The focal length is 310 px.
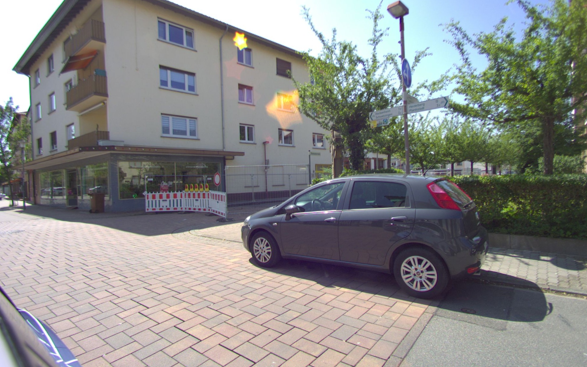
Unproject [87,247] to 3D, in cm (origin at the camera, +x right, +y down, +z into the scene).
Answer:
(-487, 146, 716)

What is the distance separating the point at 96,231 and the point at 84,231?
50 centimetres

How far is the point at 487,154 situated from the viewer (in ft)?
73.1

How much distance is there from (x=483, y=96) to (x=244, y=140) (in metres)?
21.9

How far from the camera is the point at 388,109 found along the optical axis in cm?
676

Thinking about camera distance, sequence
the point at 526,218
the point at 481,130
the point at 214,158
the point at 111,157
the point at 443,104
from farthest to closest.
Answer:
the point at 481,130, the point at 214,158, the point at 111,157, the point at 443,104, the point at 526,218

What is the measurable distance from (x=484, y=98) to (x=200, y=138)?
56.5ft

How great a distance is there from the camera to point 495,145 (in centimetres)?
2192

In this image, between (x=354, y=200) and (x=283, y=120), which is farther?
(x=283, y=120)

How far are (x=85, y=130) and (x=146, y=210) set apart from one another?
27.9ft

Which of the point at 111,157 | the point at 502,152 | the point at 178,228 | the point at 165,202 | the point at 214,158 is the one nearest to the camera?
the point at 178,228

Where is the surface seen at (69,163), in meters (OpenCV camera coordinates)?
(-15.15, -1.32, 20.48)

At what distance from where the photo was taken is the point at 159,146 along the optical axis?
18095 millimetres

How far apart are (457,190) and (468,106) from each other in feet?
10.6

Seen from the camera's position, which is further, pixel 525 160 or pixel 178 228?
pixel 525 160

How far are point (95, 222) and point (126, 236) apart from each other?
482cm

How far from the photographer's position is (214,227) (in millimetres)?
10069

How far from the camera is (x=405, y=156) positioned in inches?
690

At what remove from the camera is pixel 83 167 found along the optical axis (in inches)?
759

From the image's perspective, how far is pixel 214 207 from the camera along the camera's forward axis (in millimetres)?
13325

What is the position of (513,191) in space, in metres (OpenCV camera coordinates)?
(3.88, 0.13, 5.46)

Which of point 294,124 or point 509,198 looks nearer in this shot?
point 509,198

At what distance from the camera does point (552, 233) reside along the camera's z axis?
5.18m
